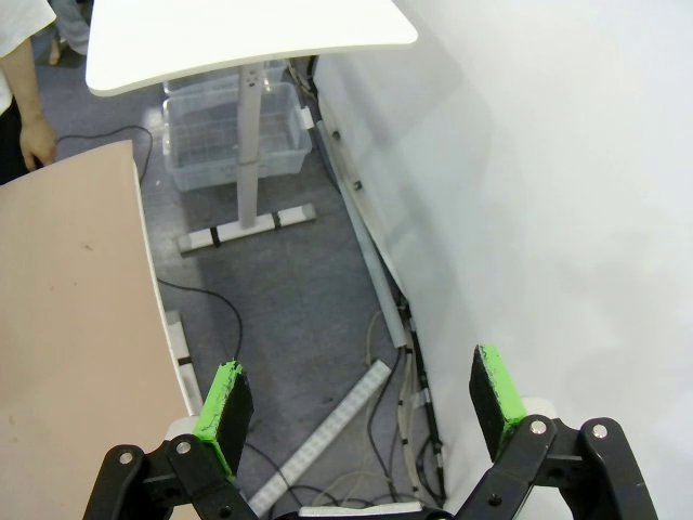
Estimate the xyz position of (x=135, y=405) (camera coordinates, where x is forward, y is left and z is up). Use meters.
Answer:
(0.346, 0.216, -0.142)

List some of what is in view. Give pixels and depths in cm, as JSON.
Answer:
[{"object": "white wall", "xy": [563, 195], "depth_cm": 64.1}]

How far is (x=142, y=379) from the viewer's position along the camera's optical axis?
1.170 feet

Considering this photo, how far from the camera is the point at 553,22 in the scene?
1.755 ft

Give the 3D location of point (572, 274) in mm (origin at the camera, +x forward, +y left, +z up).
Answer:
(660, -423, -14)

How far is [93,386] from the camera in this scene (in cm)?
34.1

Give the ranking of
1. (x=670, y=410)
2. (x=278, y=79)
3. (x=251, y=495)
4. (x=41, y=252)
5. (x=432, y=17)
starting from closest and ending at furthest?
(x=41, y=252)
(x=670, y=410)
(x=432, y=17)
(x=251, y=495)
(x=278, y=79)

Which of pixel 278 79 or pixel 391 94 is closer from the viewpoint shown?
pixel 391 94

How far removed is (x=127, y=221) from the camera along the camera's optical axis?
40.7 cm

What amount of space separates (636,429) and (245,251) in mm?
1231

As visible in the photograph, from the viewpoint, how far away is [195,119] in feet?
4.67

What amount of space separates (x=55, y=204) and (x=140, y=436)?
29.7cm

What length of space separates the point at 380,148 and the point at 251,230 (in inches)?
20.44

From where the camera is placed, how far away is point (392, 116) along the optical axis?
1136mm

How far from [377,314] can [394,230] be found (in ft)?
0.96

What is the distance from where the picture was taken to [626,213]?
0.52 m

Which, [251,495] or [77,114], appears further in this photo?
[77,114]

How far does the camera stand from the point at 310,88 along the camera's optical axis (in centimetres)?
164.6
